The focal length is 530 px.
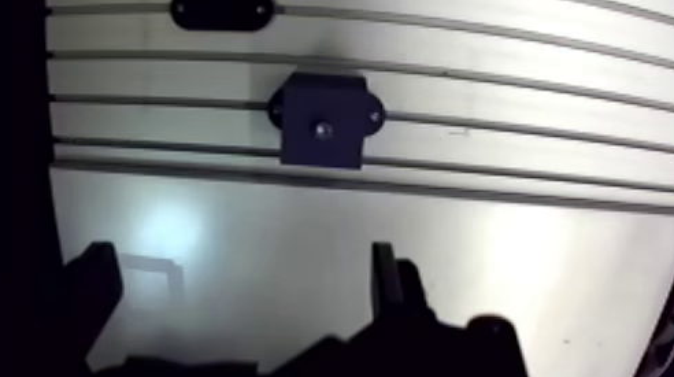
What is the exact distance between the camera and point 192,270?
596mm

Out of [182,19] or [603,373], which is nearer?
[182,19]

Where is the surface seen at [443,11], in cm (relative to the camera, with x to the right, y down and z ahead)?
(10.5, -17.5, 49.2)

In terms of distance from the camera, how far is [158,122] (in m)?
0.541

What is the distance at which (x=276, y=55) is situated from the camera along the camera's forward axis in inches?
20.38

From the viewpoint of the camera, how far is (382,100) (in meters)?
0.529

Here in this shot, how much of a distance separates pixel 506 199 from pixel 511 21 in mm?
193

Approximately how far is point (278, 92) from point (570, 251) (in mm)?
380

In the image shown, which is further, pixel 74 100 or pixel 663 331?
pixel 663 331

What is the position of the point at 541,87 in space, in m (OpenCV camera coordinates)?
(0.218, -0.108, 0.522)

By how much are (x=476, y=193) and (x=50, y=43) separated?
50.3 cm

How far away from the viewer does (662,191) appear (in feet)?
1.835

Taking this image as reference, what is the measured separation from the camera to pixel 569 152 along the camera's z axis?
1.782 feet

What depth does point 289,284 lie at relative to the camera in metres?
0.600

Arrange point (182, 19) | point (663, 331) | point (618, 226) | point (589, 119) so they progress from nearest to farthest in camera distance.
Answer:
1. point (182, 19)
2. point (589, 119)
3. point (618, 226)
4. point (663, 331)

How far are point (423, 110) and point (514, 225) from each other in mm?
167

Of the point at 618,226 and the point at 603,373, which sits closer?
the point at 618,226

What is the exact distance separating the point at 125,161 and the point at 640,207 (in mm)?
609

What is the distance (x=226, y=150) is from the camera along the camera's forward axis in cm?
55.6

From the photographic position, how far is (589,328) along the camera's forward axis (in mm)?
617

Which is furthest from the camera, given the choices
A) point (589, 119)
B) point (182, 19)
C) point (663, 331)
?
point (663, 331)

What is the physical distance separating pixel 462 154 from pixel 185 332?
40.0cm

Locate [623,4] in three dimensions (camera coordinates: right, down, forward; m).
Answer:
(0.309, -0.199, 0.480)
